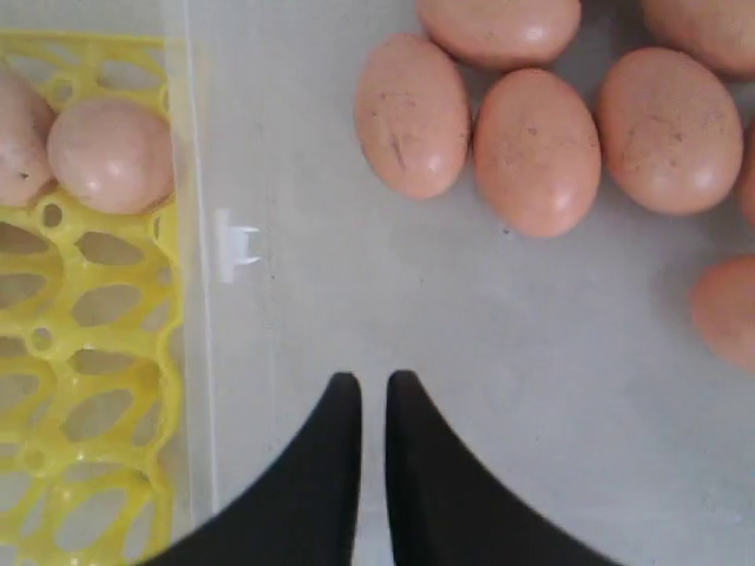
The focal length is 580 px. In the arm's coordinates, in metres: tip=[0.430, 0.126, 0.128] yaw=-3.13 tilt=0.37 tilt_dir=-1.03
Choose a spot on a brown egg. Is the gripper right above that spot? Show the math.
Brown egg: pixel (536, 135)
Spot straight below the gripper: (427, 323)
Error right in the image ≈ 0.038 m
Error up in the image ≈ 0.070 m
Image right, in the arm's axes = (cos(yaw), sin(yaw)) = (cos(-3.13), sin(-3.13)) = (-1.000, -0.012)
Image up, in the arm's axes = (-sin(yaw), cos(yaw)) = (0.012, -1.000)
Move = error right * image right + error up * image up = 0.038 * (-1.000, -0.012) + 0.070 * (0.012, -1.000) = (-0.037, -0.070) m
New position = tip + move = (0.430, 0.126) + (-0.037, -0.070) = (0.393, 0.056) m
Distance to move = sqrt((-0.037)^2 + (-0.070)^2) = 0.079 m
Lined up (within 0.02 m)? 0.079 >= 0.02, so no
